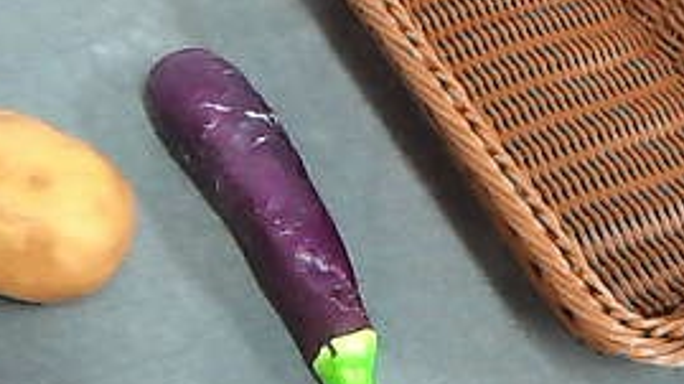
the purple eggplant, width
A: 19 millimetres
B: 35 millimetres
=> B
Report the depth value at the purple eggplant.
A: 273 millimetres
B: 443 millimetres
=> B
